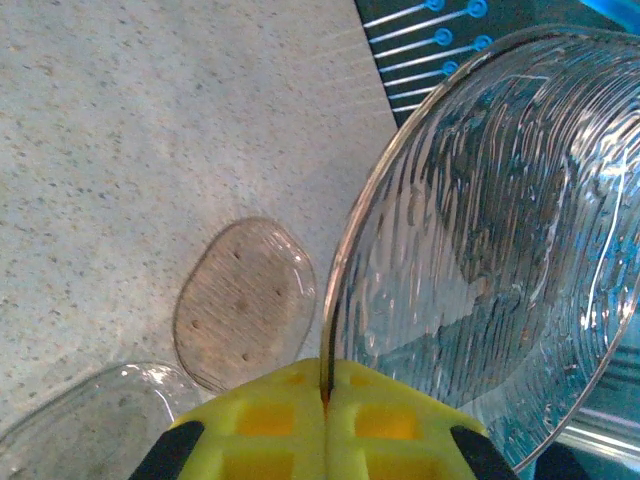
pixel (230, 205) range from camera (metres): 0.32
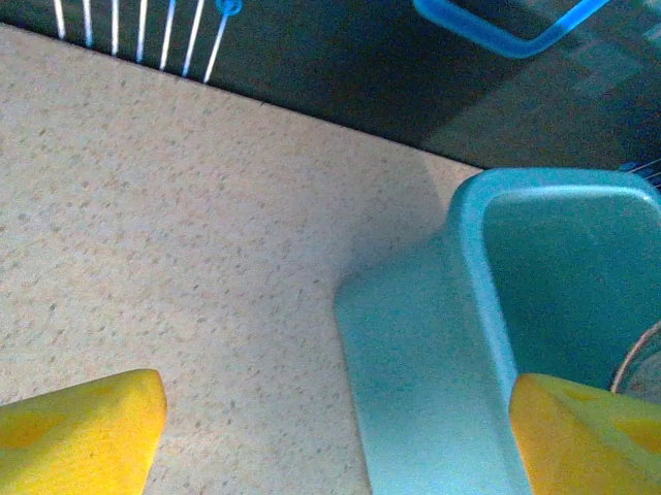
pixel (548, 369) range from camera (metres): 0.39
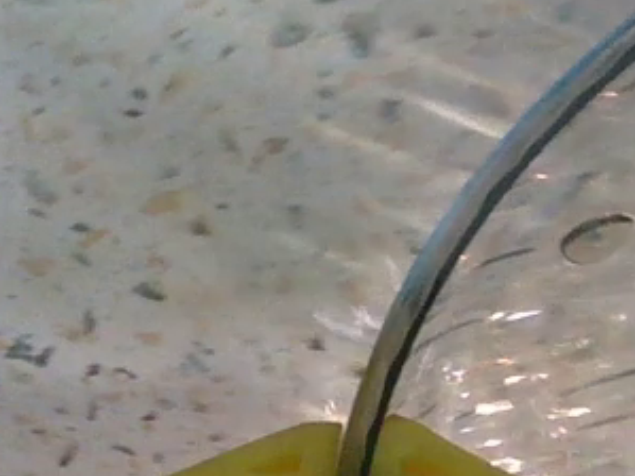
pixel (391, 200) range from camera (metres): 0.10
